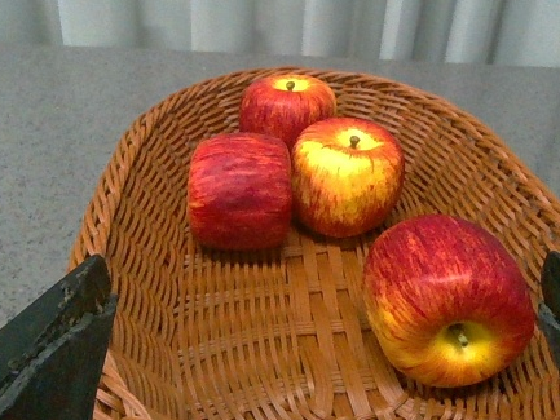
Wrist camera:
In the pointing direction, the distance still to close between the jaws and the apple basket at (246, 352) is 90 mm.
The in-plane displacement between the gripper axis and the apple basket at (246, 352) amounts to 20 mm to the left and 139 mm down.
